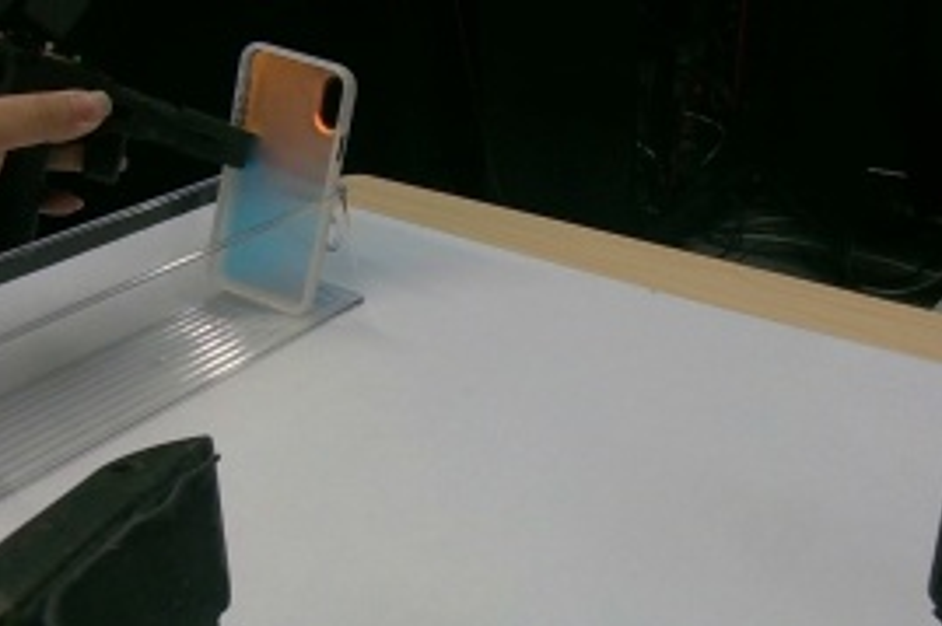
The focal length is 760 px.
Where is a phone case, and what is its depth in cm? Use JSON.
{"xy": [295, 89], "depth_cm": 44.1}
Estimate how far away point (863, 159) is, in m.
1.753
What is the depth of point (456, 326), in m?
0.449
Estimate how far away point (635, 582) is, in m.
0.285
